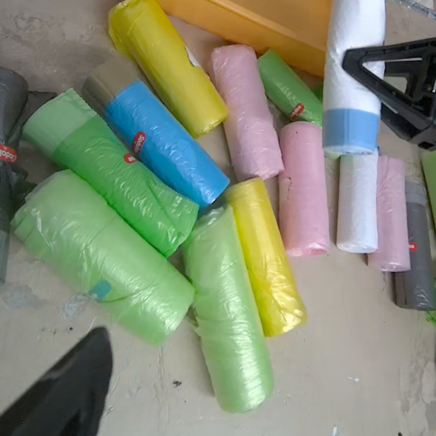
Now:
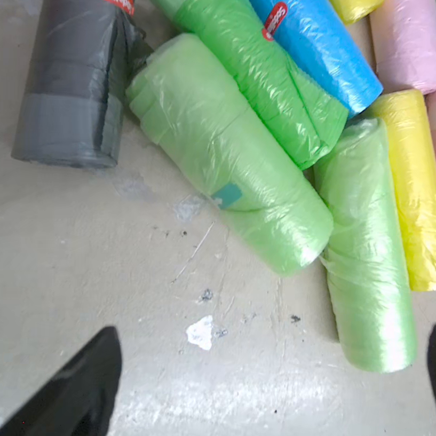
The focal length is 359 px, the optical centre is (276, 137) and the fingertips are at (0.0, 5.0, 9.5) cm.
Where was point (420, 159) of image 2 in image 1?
[264, 230]
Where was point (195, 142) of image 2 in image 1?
[69, 254]
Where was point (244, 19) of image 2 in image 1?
[108, 151]
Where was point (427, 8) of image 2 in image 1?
[260, 116]
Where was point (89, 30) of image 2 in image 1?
out of view
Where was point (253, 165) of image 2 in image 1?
[119, 262]
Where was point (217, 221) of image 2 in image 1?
[100, 313]
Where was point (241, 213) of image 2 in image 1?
[112, 302]
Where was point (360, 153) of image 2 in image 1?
[209, 237]
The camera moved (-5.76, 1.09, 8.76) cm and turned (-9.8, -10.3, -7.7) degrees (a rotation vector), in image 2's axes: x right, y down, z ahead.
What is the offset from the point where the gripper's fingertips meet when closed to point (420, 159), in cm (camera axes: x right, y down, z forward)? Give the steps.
In image 1: (264, 230)
Lens distortion: small
Without the rotation = (264, 230) rotated by (9.8, 10.3, 7.7) degrees = (320, 169)
Shift in x = 320 - 420 = -100 px
Pixels from centre = 320 - 276 = 44 px
Depth = (focal length * move right - pixels from centre * move ahead) / shift = (359 * (-5.76) - 44 * 8.76) / (-100) = (-2067.84 - 385.44) / (-100) = -2453.28 / (-100) = 24.5 cm
Right of the camera = (x - centre x) * depth / focal length = (420 - 276) * 24.5 / 359 = 9.8 cm
Down from the camera = (y - centre y) * depth / focal length = (159 - 137) * 24.5 / 359 = 1.5 cm
From the fingertips = (right, down, depth) - fingertips = (9.8, 1.5, 24.5) - (0.0, 5.0, 9.5) = (9.8, -3.5, 15.0) cm
Between the fingers? no
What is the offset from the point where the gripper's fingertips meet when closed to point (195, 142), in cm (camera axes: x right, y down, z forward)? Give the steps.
In image 1: (69, 254)
Lens distortion: small
Without the rotation = (69, 254) rotated by (9.8, 10.3, 7.7) degrees = (145, 161)
Shift in x = 145 - 195 = -50 px
Pixels from centre = 145 - 276 = -131 px
Depth = (focal length * move right - pixels from centre * move ahead) / shift = (359 * (-5.76) - (-131) * 8.76) / (-50) = (-2067.84 - (-1147.56)) / (-50) = -920.28 / (-50) = 18.4 cm
Right of the camera = (x - centre x) * depth / focal length = (195 - 276) * 18.4 / 359 = -4.2 cm
Down from the camera = (y - centre y) * depth / focal length = (142 - 137) * 18.4 / 359 = 0.3 cm
From the fingertips = (right, down, depth) - fingertips = (-4.2, 0.3, 18.4) - (0.0, 5.0, 9.5) = (-4.2, -4.7, 8.9) cm
Between the fingers? no
